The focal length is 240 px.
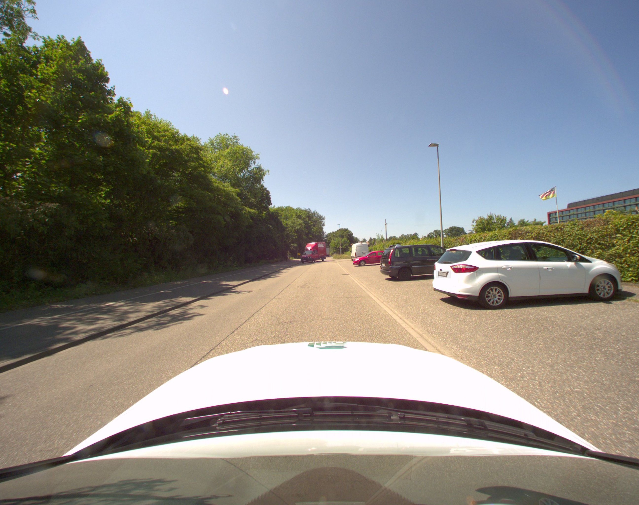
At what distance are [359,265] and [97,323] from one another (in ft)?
69.1

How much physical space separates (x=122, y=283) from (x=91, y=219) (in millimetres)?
3952

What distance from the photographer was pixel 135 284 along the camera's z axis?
11933mm

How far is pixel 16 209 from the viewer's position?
7.92m

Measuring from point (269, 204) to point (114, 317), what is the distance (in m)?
39.3

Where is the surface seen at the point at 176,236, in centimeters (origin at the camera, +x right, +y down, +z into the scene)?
(-956, -95, 1552)

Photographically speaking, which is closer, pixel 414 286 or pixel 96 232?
pixel 414 286

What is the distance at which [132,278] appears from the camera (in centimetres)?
1286

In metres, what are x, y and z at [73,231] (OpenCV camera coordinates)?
(-9.73, -0.76, 9.30)

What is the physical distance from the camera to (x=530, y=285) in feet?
18.9

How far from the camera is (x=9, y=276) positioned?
9.18 metres

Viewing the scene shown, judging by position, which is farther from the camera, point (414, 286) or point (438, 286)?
point (414, 286)

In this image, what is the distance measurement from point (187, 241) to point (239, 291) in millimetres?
8183

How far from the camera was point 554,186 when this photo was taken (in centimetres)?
1926

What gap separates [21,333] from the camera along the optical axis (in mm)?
5258

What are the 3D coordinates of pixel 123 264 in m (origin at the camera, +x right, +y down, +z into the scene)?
(-10.21, 0.67, 12.16)

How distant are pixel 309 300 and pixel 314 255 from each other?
33.1 m

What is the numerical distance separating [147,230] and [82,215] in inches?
181

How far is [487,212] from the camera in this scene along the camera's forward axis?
15975mm

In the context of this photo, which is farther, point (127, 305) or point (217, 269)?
point (217, 269)

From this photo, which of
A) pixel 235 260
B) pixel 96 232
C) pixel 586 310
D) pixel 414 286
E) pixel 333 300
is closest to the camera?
pixel 586 310

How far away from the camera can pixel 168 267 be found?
15.8 meters

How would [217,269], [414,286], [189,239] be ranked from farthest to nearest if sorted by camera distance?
1. [217,269]
2. [189,239]
3. [414,286]
